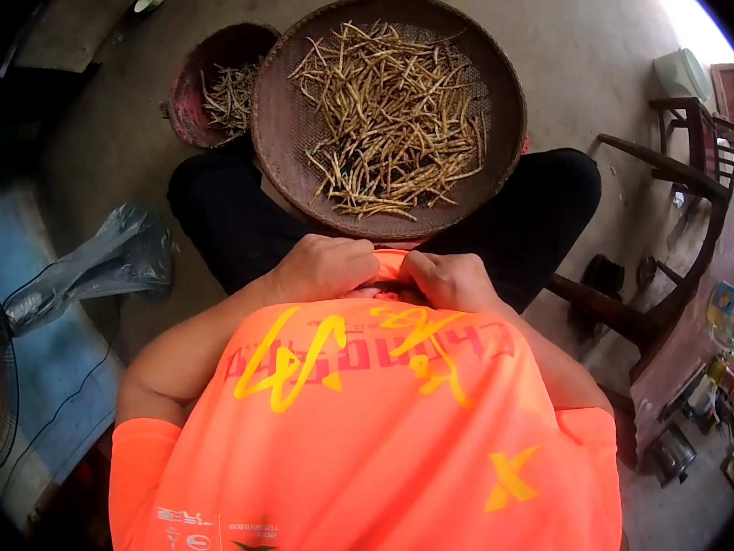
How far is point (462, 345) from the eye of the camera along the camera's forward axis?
0.663 feet

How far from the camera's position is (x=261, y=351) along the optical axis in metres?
0.19

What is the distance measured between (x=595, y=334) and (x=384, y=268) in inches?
39.40

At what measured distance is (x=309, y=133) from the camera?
1.540ft

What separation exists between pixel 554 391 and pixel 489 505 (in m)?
0.19

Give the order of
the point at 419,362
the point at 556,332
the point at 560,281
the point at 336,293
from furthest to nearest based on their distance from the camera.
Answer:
1. the point at 556,332
2. the point at 560,281
3. the point at 336,293
4. the point at 419,362

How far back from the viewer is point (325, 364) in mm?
184

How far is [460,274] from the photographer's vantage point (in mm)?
275

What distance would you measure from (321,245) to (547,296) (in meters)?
0.94

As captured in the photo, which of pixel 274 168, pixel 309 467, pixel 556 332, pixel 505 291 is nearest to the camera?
pixel 309 467

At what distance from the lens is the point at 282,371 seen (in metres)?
0.17

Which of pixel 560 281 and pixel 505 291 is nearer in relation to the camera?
pixel 505 291

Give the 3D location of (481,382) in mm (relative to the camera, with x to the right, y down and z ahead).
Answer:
(79, 73, 173)

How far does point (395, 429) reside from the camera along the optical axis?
0.473 ft

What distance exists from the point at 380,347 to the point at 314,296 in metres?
0.09

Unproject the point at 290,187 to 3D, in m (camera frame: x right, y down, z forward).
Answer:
(-0.133, -0.154, 0.462)

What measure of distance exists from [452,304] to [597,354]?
1.03 m

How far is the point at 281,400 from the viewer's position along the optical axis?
0.521ft

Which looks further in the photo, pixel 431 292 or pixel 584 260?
pixel 584 260

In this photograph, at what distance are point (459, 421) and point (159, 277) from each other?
41.00 inches

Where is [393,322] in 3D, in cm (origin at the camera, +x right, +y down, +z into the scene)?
(2.2, 3.9, 23.3)

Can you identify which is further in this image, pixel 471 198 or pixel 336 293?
pixel 471 198

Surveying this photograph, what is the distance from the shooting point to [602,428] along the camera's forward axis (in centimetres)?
18.8
